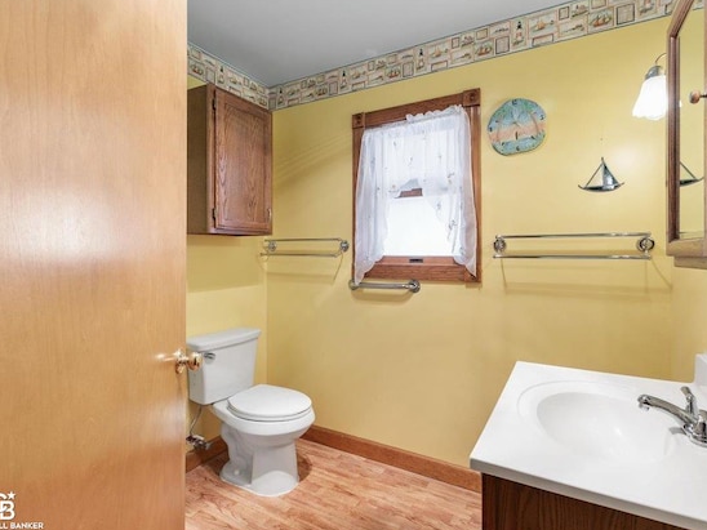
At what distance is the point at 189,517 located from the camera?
1767 millimetres

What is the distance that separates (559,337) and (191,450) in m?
2.14

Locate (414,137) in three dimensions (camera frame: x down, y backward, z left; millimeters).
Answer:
(-735, -2079, -358)

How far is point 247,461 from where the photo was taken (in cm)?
208

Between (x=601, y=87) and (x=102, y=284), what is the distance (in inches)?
81.5

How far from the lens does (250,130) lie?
2.23 m

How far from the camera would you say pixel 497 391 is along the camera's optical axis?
6.08 feet

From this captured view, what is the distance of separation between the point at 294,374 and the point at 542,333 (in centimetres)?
161

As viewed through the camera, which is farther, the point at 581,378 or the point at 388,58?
the point at 388,58

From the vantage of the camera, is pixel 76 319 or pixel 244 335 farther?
pixel 244 335

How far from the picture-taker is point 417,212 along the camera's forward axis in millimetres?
2142

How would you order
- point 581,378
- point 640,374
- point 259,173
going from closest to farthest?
point 581,378, point 640,374, point 259,173

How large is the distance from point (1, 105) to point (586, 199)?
1979 millimetres

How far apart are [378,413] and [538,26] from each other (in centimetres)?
228

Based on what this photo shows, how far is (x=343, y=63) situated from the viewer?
2.29 m

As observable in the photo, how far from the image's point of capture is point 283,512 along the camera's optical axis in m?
1.79

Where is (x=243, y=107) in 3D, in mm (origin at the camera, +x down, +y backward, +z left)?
(-921, -2167, 639)

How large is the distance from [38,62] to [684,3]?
150 cm

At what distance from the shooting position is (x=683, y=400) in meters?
1.05

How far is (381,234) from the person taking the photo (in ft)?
7.15

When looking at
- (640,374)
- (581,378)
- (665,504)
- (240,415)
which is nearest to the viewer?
(665,504)

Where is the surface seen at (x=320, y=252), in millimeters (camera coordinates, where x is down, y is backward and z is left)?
(-85, -2429, 212)

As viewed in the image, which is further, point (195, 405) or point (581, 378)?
point (195, 405)
